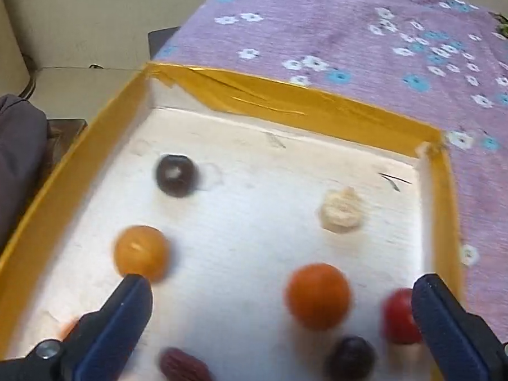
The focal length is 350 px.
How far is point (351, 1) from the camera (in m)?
0.43
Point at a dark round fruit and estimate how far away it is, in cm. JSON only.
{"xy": [174, 174], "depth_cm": 20.8}
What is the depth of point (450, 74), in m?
0.36
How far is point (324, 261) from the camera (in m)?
0.20
